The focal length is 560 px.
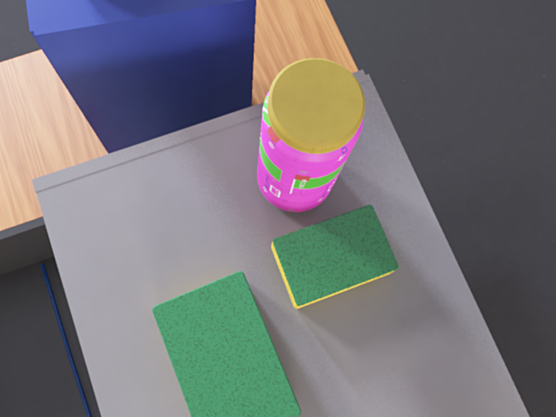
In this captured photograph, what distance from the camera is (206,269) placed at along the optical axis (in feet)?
1.51

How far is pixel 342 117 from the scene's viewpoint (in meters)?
0.34

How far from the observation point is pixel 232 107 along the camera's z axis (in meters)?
0.69

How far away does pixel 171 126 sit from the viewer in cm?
69.8

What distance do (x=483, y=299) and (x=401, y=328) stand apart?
1.60 meters

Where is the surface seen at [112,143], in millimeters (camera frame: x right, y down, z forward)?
(-209, -82, 708)

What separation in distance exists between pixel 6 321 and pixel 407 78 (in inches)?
72.38

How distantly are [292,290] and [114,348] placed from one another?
14.7 cm

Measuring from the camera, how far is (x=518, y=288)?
6.402ft

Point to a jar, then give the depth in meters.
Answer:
(308, 132), 0.337 meters

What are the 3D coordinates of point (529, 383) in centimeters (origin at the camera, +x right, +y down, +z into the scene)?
(82.2, 57.3, 187.0)

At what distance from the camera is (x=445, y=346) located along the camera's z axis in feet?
1.50

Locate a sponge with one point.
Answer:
(333, 256)

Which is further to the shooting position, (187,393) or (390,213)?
(390,213)

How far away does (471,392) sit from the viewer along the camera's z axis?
44.9cm

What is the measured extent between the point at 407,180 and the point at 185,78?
0.848 feet

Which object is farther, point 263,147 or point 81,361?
point 81,361

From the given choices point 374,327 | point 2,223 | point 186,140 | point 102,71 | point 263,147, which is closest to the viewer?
point 263,147

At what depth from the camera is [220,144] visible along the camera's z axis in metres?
0.49
